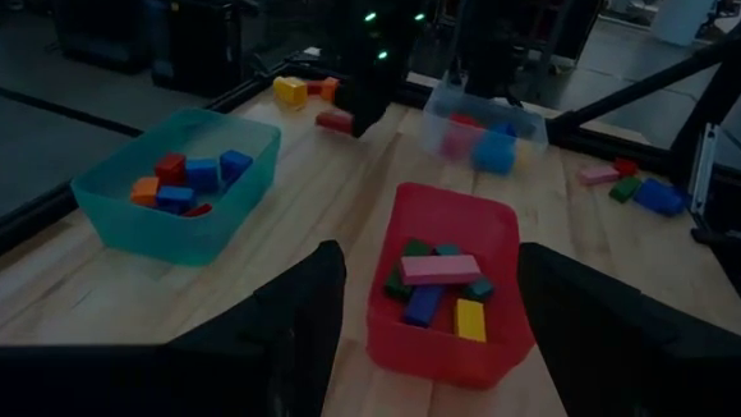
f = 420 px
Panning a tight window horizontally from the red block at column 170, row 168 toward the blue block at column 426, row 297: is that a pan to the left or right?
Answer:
Right
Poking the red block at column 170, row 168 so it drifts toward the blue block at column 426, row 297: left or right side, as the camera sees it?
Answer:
Left
